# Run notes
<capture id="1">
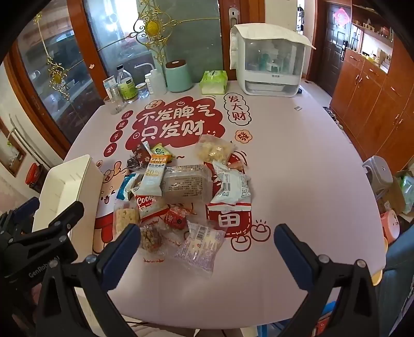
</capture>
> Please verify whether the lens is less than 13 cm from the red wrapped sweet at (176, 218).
no
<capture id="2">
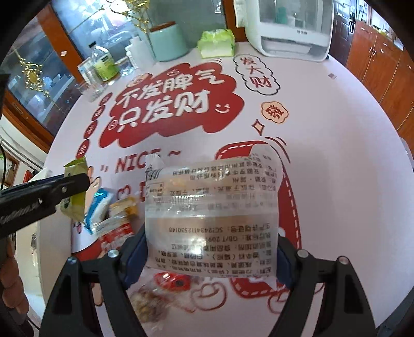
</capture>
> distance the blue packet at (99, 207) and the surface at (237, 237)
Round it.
roughly 21 cm
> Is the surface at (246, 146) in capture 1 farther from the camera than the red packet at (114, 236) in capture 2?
yes
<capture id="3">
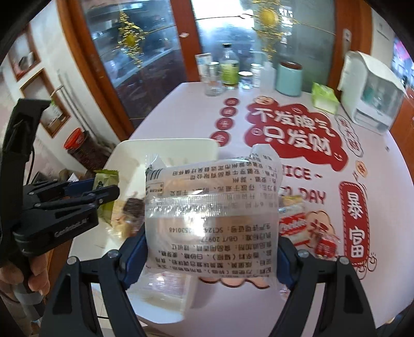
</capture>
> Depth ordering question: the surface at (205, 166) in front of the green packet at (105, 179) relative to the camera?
yes
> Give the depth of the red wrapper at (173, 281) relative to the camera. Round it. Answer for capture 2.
roughly 13 cm
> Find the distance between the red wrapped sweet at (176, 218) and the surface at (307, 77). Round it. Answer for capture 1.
roughly 334 cm
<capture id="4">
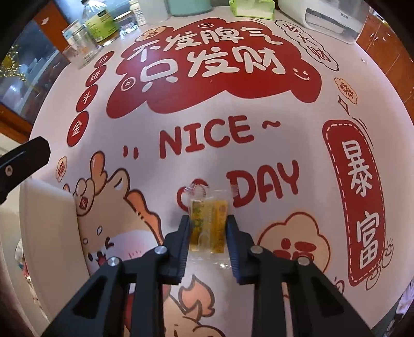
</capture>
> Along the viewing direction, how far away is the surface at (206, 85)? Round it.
roughly 16 cm
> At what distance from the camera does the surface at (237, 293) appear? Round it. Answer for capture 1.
roughly 22 cm
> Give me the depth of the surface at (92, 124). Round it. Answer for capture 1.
roughly 58 cm
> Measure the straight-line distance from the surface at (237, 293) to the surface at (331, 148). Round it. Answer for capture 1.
roughly 47 cm
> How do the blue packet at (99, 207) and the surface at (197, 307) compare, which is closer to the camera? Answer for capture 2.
the surface at (197, 307)
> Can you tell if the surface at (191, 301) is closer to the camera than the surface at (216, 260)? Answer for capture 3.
no
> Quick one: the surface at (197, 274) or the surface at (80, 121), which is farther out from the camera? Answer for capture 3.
the surface at (80, 121)
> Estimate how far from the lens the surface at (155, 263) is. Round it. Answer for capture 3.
roughly 8 cm
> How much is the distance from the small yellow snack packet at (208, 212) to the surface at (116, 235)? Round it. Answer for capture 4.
roughly 10 cm
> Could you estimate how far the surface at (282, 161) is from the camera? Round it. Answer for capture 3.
roughly 34 cm
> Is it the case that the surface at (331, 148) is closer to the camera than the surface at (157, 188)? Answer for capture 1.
no
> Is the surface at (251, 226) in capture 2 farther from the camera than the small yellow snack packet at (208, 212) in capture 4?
no
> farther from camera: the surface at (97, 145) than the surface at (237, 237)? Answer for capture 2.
yes
